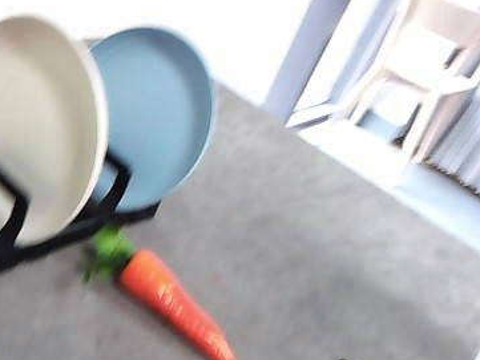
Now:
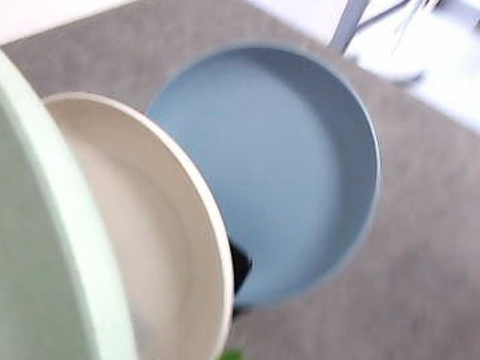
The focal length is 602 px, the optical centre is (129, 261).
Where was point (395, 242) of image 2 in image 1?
[259, 208]
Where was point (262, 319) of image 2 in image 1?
[150, 232]
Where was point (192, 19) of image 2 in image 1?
hidden
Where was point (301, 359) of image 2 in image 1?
[173, 257]
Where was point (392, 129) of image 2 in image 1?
[273, 146]
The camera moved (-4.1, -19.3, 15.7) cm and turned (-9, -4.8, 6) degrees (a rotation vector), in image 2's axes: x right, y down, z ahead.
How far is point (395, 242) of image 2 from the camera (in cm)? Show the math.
Same point in image 1: (259, 208)
Lens distortion: small
Corrected for the turn = (259, 208) rotated by (9, 4.8, -6) degrees = (306, 91)
Parallax in y = 91 - 242 = -151 px
Pixels from centre = 91 - 261 = -170 px
Depth = (focal length · move down - pixels from centre · move ahead) / parallax = (602 · (-19.3) - (-170) · 15.7) / (-151) = (-11618.6 - (-2669)) / (-151) = -8949.6 / (-151) = 59.3 cm
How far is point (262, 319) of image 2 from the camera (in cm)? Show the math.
Same point in image 1: (150, 232)
Lens distortion: small
Corrected for the turn = (150, 232) rotated by (9, 4.8, -6) degrees = (193, 131)
Parallax in y = 131 - 319 = -188 px
Pixels from centre = 131 - 261 = -130 px
Depth = (focal length · move down - pixels from centre · move ahead) / parallax = (602 · (-19.3) - (-130) · 15.7) / (-188) = (-11618.6 - (-2041)) / (-188) = -9577.6 / (-188) = 50.9 cm
